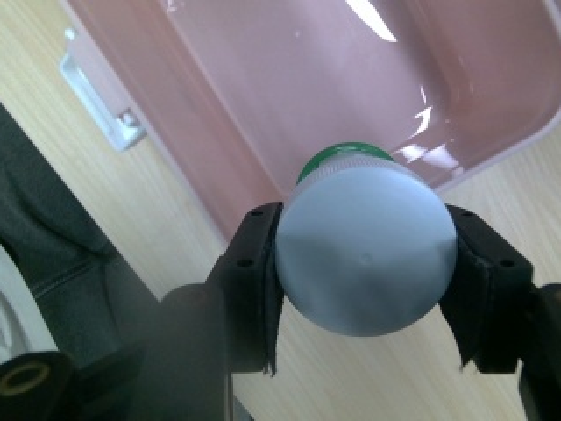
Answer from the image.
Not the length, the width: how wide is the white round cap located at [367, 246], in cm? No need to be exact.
4
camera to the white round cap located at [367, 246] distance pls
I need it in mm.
83
